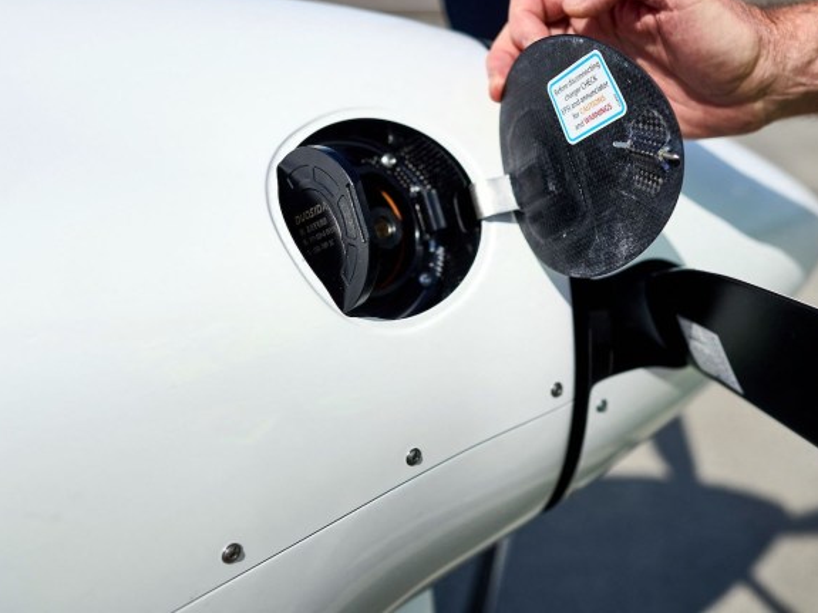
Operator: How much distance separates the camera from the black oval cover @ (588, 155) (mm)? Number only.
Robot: 490
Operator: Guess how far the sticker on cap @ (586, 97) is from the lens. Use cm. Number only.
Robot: 48.8
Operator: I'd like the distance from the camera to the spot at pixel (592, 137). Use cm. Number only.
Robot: 48.6
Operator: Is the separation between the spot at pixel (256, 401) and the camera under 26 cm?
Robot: nope
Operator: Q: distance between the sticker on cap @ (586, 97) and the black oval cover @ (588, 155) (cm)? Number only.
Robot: 2.6
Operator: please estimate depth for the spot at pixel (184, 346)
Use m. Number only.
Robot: 0.423
